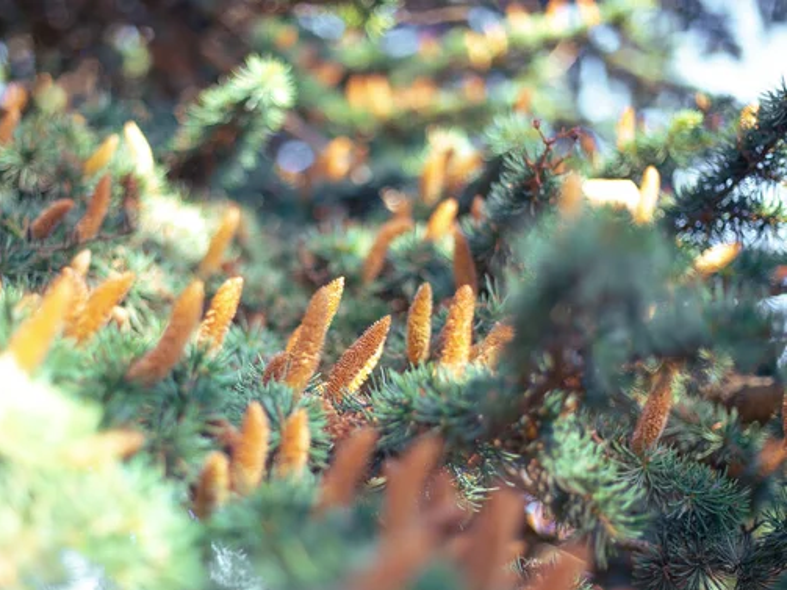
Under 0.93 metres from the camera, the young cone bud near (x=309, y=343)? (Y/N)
Y.
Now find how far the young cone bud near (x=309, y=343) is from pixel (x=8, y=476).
About 0.170 metres.
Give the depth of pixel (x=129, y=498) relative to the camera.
About 0.454 metres.
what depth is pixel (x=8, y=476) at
About 0.458 metres.
